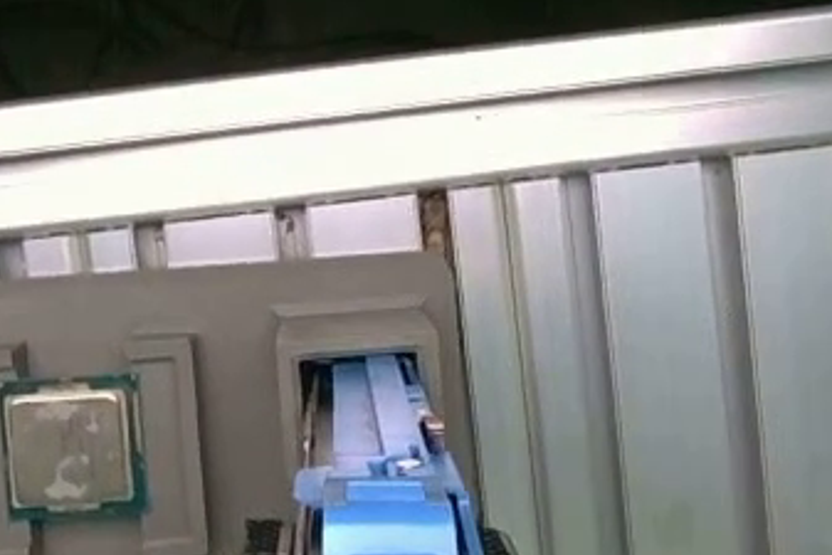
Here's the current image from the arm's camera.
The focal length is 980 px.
The CPU @ (72, 450) is roughly 3.6cm across.
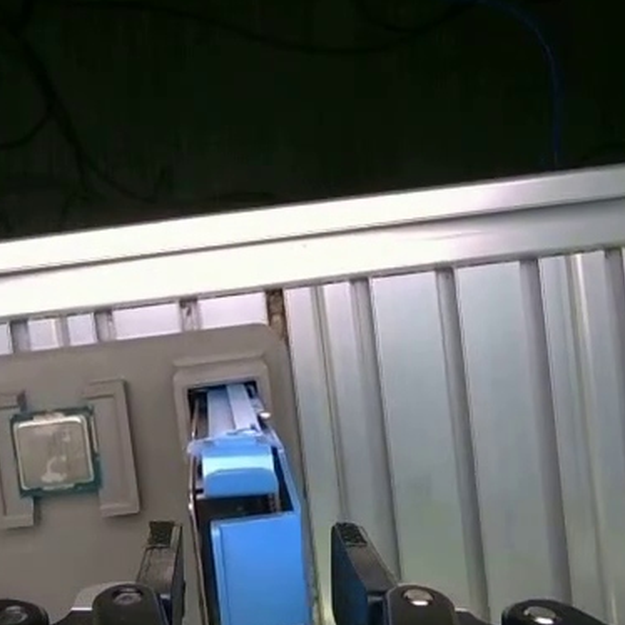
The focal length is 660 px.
The processor chip @ (50, 448) is roughly 3.6cm across.
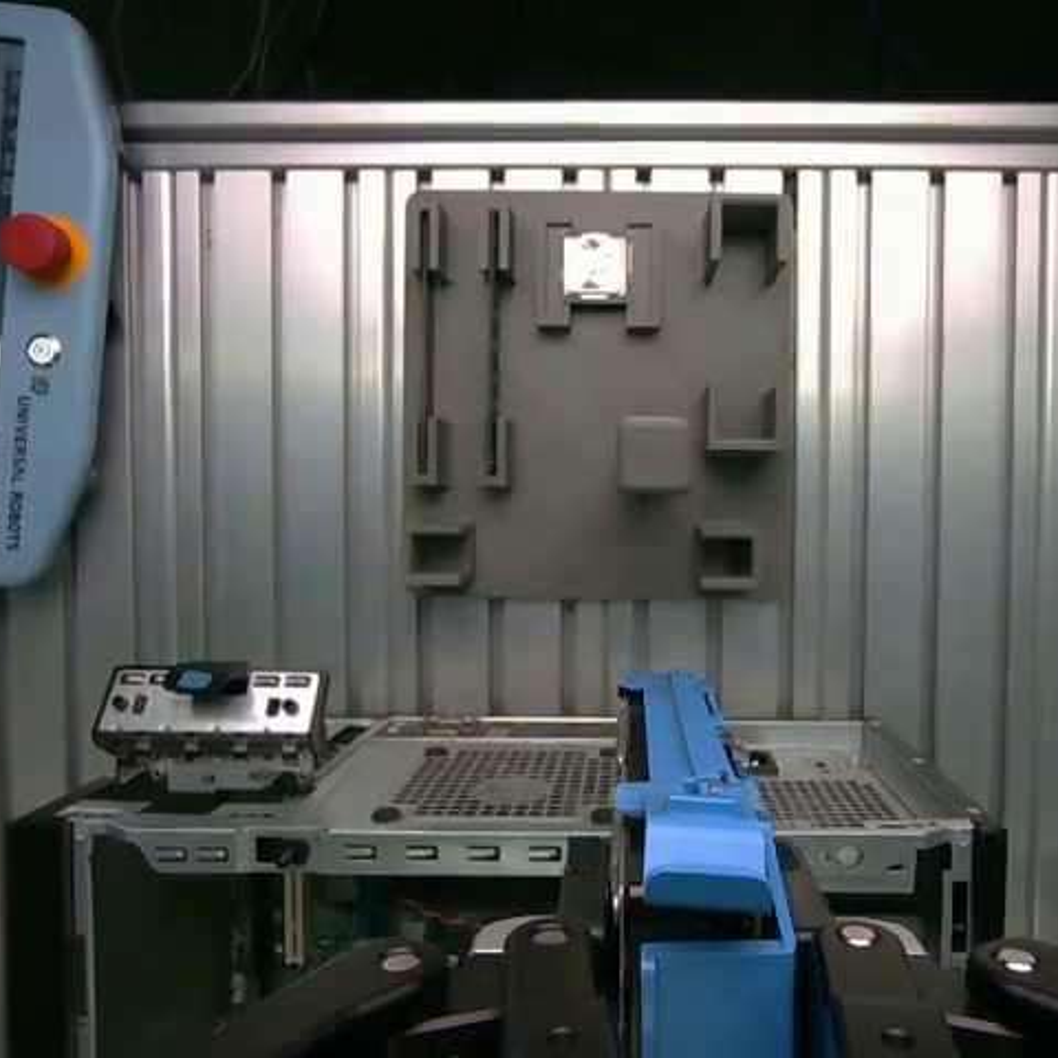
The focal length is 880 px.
The grey holder plate @ (602, 397) is roughly 20.4cm across.
